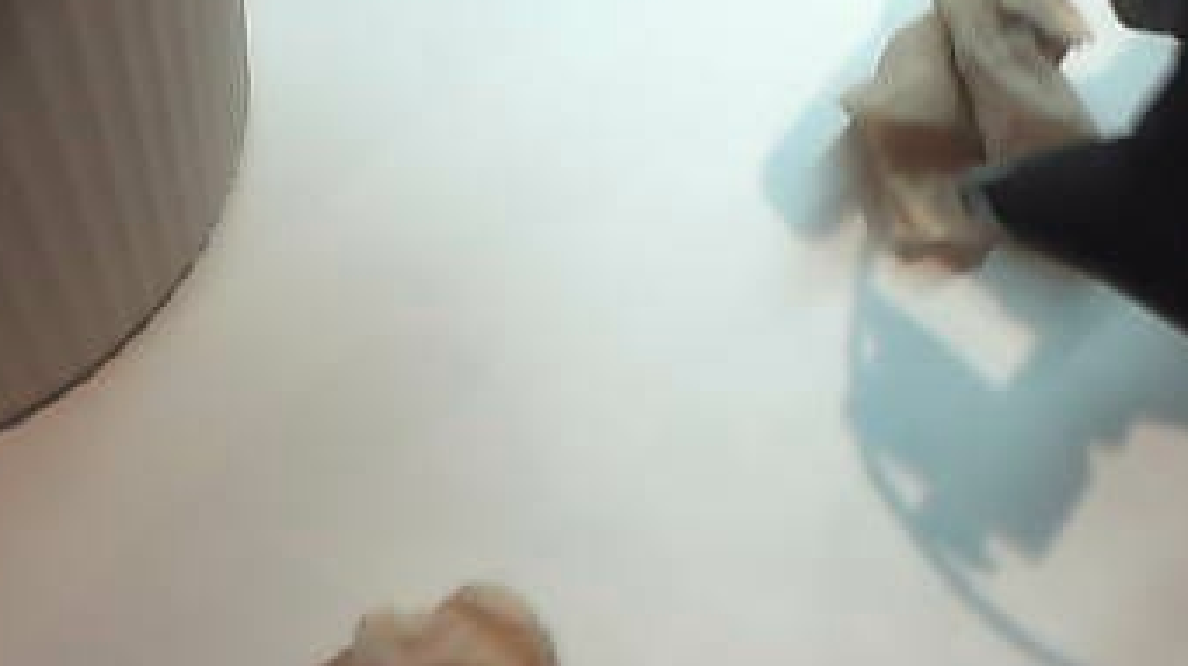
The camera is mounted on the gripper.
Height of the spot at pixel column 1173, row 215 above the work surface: 9.0 cm.
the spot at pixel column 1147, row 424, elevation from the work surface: 0.0 cm.
